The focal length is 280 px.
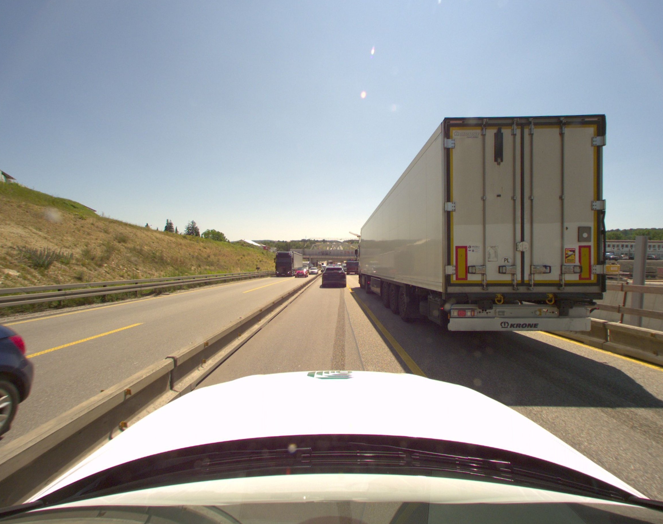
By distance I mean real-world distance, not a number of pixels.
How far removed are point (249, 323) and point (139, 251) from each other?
23.6 m

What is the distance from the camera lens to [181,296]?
14.5 m

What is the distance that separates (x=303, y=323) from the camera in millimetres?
7477

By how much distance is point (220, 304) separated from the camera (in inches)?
444

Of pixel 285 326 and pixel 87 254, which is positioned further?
pixel 87 254

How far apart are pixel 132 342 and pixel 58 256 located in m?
15.7

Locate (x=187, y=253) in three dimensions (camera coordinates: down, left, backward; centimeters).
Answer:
(-107, 1757, -3366)

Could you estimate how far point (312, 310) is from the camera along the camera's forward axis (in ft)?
32.0

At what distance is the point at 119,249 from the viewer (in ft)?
72.6

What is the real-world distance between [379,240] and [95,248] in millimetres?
20884

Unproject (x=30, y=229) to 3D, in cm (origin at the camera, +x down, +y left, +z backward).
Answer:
(-199, 1860, -1680)

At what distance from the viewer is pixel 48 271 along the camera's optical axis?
1434 centimetres

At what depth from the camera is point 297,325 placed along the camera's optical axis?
709 cm

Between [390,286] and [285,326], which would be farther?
[390,286]

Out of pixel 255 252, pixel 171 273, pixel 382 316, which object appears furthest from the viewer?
pixel 255 252

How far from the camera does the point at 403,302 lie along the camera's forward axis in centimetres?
759

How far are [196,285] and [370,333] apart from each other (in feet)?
57.2

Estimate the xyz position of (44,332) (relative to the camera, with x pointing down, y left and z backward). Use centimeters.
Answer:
(73, 299, -282)

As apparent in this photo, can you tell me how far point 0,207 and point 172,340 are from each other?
69.8 feet

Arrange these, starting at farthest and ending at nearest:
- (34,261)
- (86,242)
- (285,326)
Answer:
(86,242) > (34,261) > (285,326)

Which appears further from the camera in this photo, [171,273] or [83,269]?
[171,273]

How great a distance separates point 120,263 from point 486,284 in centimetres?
2383

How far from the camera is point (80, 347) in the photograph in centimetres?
327
